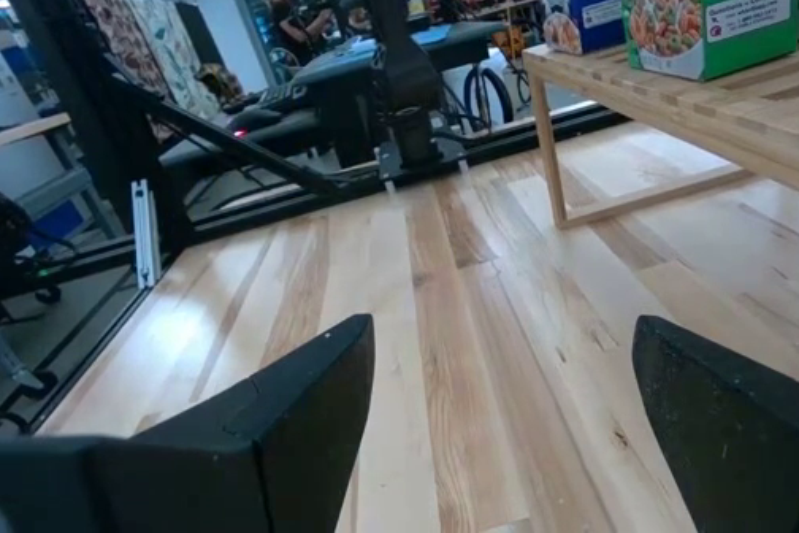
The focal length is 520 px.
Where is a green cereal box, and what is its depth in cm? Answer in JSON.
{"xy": [709, 10], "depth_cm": 20.2}
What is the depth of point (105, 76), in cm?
63.7
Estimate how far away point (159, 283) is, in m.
0.643
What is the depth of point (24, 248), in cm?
74.8
